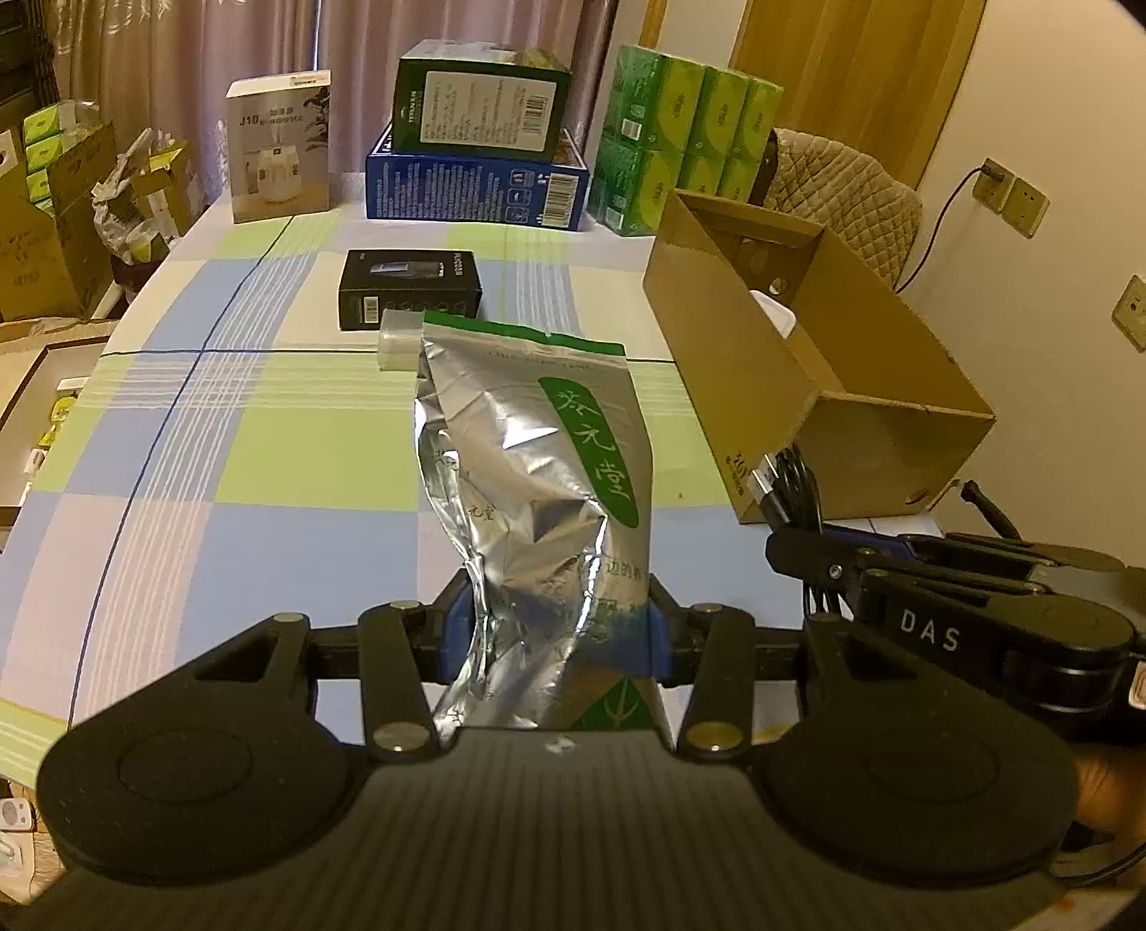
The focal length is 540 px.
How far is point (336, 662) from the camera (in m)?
0.089
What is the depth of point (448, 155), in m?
0.568
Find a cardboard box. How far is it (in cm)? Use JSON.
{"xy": [881, 412], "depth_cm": 30.5}
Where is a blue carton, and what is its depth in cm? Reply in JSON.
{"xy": [407, 185], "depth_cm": 58.7}
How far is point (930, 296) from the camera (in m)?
0.860
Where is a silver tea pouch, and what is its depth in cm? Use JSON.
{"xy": [535, 457], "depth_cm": 13.8}
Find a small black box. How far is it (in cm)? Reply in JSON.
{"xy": [379, 279], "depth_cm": 44.5}
